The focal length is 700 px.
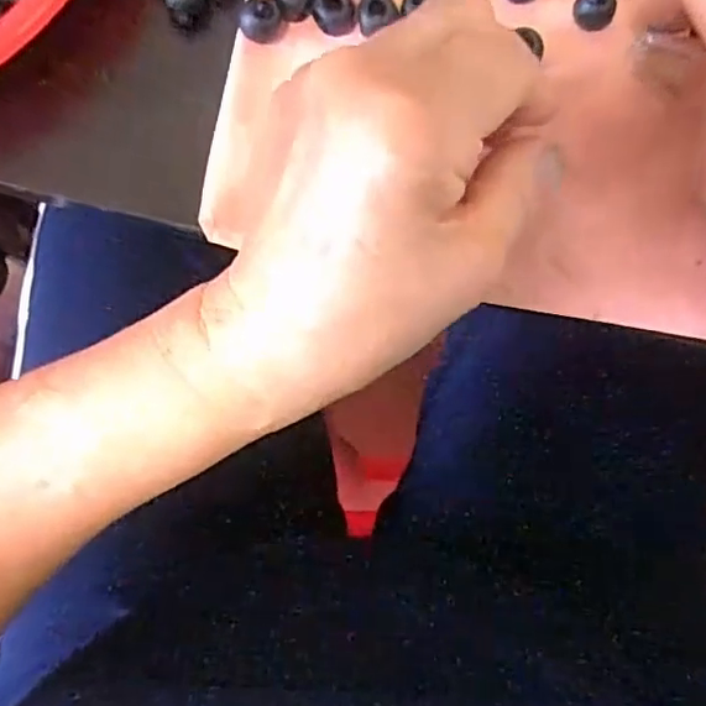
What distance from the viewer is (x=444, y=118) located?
167mm

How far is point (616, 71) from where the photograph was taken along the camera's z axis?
0.259m

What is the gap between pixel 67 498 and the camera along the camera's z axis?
208 millimetres

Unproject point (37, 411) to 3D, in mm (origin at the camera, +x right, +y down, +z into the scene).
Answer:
(-93, 17, 213)

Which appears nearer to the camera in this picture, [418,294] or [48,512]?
[418,294]

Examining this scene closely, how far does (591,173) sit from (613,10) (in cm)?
6.6

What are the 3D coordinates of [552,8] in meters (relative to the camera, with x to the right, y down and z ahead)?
(0.077, -0.133, 0.268)

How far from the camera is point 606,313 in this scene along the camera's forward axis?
0.251 meters

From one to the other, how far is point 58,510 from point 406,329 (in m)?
0.114

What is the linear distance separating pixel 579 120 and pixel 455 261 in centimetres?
10.6

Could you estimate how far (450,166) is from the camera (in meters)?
0.172

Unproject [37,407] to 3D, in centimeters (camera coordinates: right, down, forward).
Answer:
(-9.3, 1.6, 21.4)

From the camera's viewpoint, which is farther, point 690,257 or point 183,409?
point 690,257

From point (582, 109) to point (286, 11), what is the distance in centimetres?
11.4

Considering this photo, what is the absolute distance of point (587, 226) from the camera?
0.252 m

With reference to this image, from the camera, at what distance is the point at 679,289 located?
249 mm

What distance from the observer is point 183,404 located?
0.203 m

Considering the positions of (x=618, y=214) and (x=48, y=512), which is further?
(x=618, y=214)

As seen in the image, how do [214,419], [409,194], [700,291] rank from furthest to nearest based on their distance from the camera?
[700,291]
[214,419]
[409,194]

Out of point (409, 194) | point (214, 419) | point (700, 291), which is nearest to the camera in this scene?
point (409, 194)

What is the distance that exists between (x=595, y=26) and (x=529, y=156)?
0.093 metres

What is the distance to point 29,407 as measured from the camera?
21.4cm

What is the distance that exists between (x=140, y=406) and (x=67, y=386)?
0.085 ft
